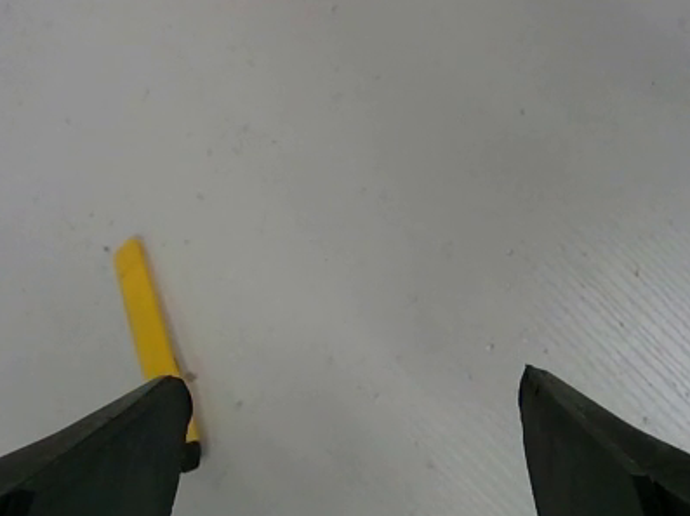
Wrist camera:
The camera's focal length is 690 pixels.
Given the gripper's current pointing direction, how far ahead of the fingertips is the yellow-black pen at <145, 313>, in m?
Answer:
About 0.104 m, forward only.
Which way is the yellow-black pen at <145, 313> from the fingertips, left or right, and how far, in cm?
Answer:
Maybe 9.4 cm to the left.
